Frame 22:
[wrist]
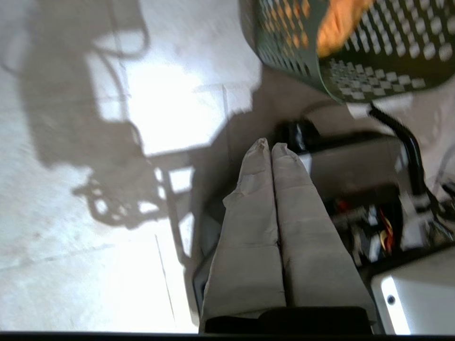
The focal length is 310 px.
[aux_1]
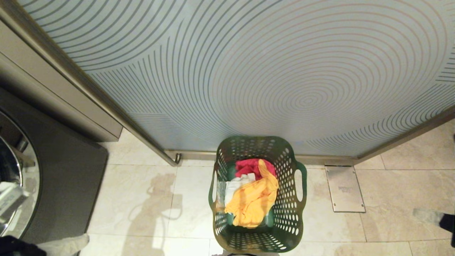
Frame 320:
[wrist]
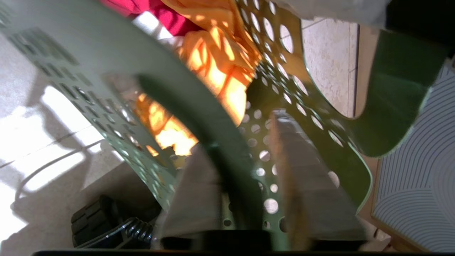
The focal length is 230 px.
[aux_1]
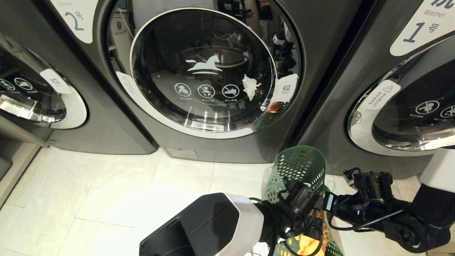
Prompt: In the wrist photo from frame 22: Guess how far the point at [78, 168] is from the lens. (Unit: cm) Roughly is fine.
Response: ~65 centimetres.

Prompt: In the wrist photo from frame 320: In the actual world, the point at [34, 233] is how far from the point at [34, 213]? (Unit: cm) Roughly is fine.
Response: ~4 centimetres.

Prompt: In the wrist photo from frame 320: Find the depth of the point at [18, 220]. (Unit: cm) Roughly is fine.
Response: ~40 centimetres.

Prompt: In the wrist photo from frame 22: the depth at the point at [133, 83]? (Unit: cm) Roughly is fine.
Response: ~63 centimetres.

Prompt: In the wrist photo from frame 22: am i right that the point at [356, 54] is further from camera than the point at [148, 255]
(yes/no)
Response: No.

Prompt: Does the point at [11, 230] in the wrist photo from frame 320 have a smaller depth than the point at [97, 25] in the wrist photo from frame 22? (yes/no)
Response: Yes.

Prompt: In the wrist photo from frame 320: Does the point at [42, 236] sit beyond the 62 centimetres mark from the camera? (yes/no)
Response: No.

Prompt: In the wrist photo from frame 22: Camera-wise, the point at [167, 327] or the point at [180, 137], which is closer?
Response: The point at [180, 137].

